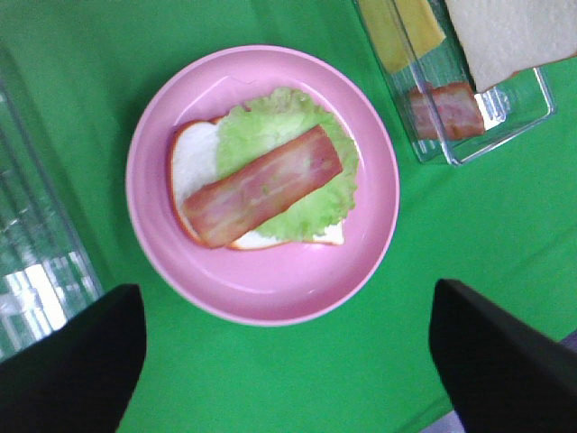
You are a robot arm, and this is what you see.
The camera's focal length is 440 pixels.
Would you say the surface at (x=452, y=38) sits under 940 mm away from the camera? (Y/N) Y
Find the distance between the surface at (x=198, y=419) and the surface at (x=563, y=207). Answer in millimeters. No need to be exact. 415 mm
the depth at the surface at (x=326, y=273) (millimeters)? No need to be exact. 360 mm
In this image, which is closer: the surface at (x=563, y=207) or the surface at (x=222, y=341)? The surface at (x=222, y=341)
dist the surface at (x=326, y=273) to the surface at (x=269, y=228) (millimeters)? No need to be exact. 69 mm
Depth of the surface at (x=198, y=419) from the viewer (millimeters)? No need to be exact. 328 mm
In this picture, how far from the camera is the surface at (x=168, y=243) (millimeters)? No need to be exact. 311 mm
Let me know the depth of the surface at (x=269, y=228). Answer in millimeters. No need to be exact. 325 mm
